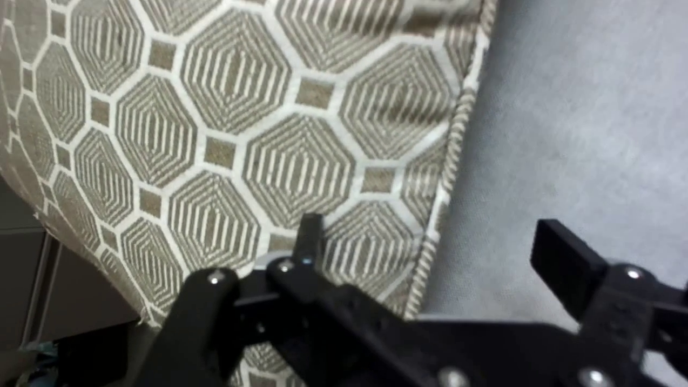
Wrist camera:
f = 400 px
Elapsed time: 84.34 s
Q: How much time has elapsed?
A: The elapsed time is 84.34 s.
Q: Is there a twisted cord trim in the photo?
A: Yes, there is a twisted cord trim.
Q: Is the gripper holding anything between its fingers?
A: No, the gripper's fingers are open with nothing held between them.
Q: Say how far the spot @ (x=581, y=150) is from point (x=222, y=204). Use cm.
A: The spot @ (x=581, y=150) and point (x=222, y=204) sit about 16.8 centimetres from each other.
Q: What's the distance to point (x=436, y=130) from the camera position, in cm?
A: The scene depth at point (x=436, y=130) is 16.4 centimetres.
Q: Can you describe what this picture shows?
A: A black gripper with open fingers is in front of a beige and white cushion with a geometric pattern, next to a plain grey surface.
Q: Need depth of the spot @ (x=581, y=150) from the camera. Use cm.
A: The spot @ (x=581, y=150) is at a depth of 18.8 centimetres.
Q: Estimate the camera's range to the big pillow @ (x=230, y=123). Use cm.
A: The range from the camera to the big pillow @ (x=230, y=123) is 16.5 centimetres.
